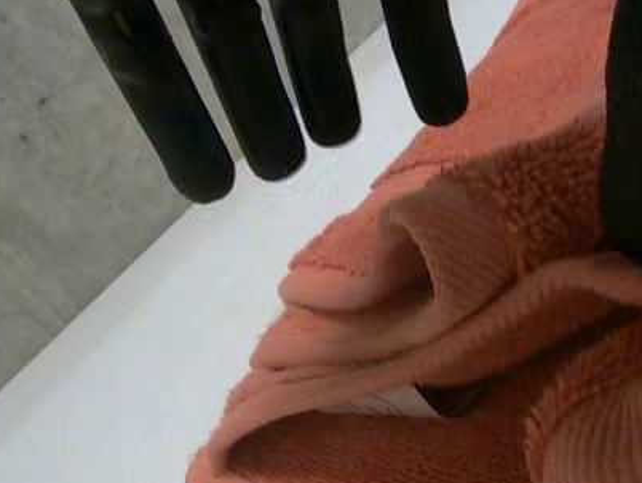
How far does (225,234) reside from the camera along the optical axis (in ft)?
1.561

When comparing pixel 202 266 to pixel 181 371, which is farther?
pixel 202 266

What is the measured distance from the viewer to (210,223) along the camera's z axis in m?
0.549

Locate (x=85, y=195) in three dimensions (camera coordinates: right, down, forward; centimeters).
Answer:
(-22.7, -4.5, 63.6)

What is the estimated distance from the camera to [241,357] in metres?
0.280

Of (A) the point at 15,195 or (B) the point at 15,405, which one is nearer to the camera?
(B) the point at 15,405

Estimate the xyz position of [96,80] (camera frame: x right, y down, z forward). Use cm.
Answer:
(-22.1, -16.0, 64.5)

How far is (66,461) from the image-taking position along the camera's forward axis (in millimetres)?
327

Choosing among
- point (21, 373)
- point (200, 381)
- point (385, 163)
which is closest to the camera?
point (200, 381)

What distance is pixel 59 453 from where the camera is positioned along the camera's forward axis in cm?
34.2

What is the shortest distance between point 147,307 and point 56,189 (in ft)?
0.752

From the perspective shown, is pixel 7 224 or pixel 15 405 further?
pixel 7 224

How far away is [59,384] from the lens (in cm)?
45.5

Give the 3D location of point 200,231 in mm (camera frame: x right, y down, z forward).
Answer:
(-100, -9, 545)

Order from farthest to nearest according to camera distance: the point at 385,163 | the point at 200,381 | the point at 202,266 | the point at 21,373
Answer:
the point at 21,373 > the point at 202,266 > the point at 385,163 > the point at 200,381

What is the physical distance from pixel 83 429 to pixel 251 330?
4.64 inches

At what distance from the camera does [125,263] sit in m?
0.651

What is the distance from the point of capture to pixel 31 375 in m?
0.551

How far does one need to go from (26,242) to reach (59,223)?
0.110ft

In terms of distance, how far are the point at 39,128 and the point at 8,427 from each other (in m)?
0.287

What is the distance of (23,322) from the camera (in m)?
0.605

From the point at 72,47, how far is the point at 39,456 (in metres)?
0.422

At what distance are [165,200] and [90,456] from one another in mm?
397
